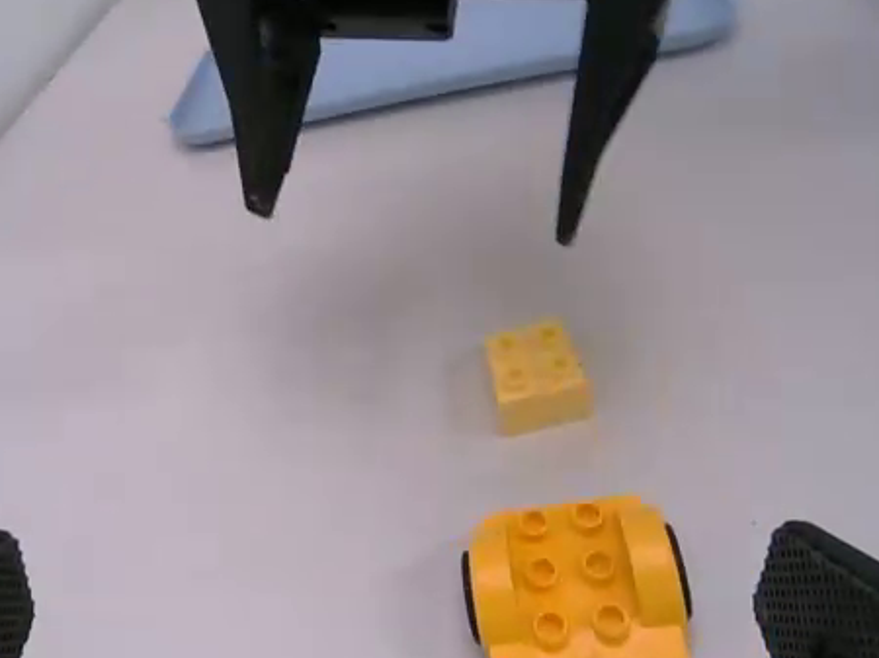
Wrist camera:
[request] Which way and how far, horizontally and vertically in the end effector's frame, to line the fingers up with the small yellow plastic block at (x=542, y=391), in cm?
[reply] right by 5.3 centimetres, down by 7.9 centimetres
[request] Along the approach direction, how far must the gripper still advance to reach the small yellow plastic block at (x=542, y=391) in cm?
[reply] 16.0 centimetres
